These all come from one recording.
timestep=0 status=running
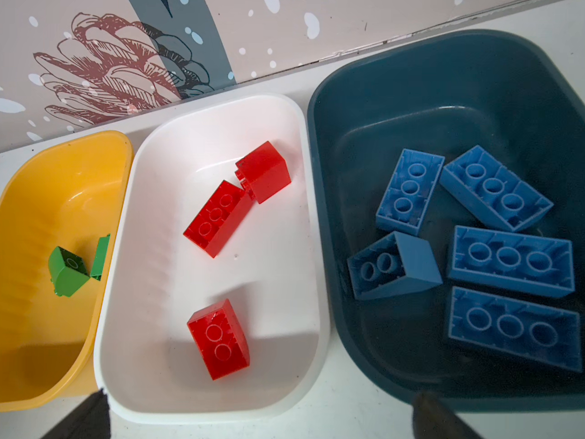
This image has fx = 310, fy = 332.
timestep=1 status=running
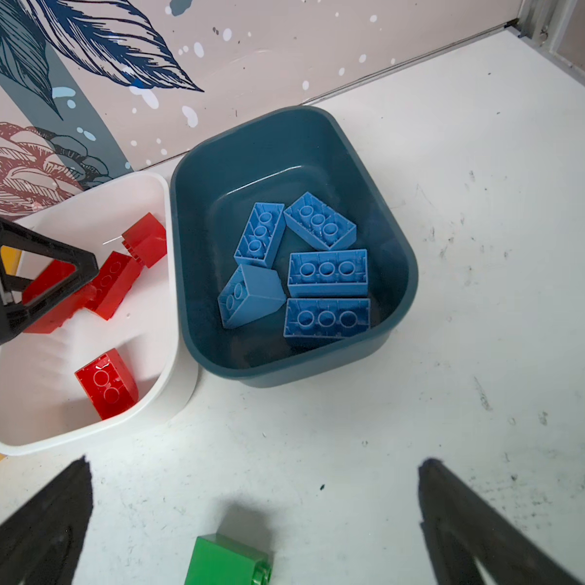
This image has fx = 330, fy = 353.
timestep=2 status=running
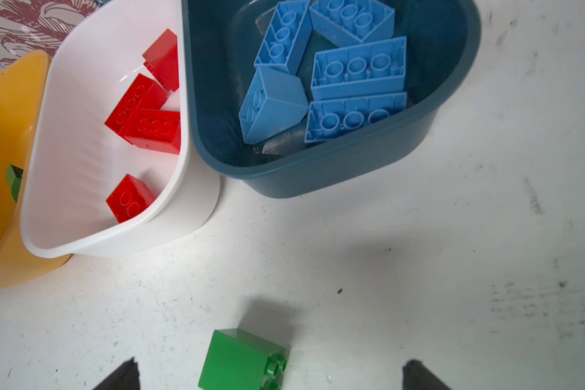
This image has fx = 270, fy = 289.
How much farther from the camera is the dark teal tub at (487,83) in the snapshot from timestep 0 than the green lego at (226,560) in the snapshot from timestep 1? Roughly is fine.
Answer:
6 cm.
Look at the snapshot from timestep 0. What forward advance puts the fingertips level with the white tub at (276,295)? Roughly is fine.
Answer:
Roughly 14 cm.
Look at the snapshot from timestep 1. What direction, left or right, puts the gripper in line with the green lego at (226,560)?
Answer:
Left.
